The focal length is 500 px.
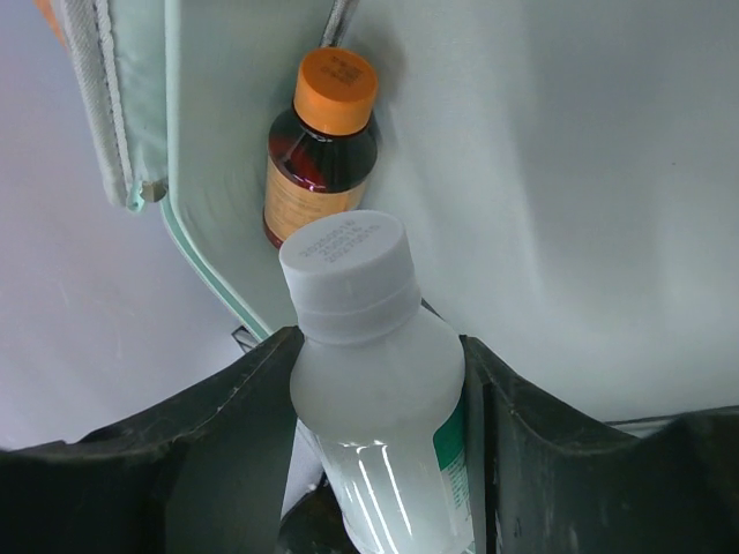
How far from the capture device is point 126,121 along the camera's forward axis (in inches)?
7.07

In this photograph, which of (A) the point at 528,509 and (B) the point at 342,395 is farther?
(B) the point at 342,395

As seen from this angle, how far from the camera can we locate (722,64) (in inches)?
4.54

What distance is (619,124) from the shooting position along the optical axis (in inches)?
5.58

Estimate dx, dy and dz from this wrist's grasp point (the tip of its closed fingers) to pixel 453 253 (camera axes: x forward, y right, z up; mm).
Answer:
(84, 36, 28)

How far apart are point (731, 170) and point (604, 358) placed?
10.1cm

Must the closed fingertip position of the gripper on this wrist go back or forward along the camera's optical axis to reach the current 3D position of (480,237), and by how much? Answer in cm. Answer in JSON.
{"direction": "forward", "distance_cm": 6.4}

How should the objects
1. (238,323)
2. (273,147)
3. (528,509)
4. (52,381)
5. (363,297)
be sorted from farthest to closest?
(238,323) > (52,381) > (273,147) > (363,297) > (528,509)

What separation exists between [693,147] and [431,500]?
0.12m

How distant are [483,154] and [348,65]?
0.06 metres

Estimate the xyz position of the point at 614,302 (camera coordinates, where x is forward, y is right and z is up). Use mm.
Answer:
(184, 95, -10)

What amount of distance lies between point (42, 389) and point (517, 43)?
0.55 metres

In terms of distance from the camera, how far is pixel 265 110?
0.22 m

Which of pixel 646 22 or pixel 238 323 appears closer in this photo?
pixel 646 22

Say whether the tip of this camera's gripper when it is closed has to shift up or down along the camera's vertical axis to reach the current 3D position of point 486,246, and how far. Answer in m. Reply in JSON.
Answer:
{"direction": "up", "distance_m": 0.031}

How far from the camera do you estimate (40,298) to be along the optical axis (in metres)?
0.49

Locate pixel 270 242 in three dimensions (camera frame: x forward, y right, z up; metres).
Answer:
(0.266, -0.052, 0.018)

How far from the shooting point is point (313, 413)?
0.12 metres

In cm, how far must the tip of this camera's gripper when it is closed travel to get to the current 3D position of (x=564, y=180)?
8.3

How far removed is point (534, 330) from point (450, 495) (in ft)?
0.40

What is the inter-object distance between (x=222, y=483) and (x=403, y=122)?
0.530ft

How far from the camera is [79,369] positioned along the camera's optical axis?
1.737 feet

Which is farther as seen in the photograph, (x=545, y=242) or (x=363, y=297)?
(x=545, y=242)

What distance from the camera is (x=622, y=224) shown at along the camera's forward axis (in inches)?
6.38

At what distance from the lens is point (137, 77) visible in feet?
0.52

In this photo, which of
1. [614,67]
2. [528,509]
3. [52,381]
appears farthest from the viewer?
[52,381]

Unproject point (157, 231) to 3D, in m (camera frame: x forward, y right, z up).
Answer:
(0.554, -0.230, 0.050)
